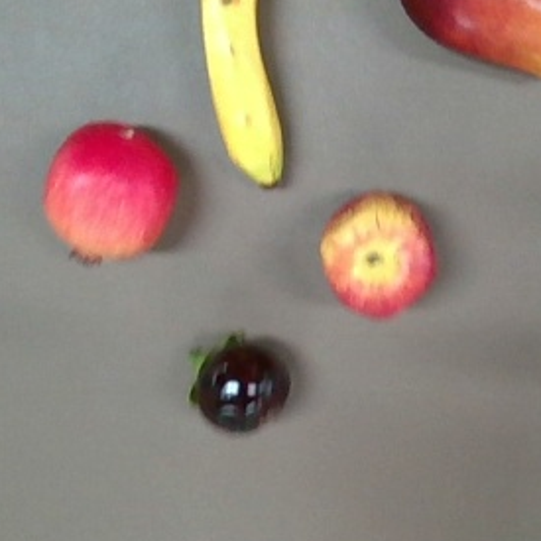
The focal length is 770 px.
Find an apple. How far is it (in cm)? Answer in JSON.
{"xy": [378, 252], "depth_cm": 43.2}
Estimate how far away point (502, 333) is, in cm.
50.7
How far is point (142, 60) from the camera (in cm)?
46.9
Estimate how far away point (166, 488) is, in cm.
55.1
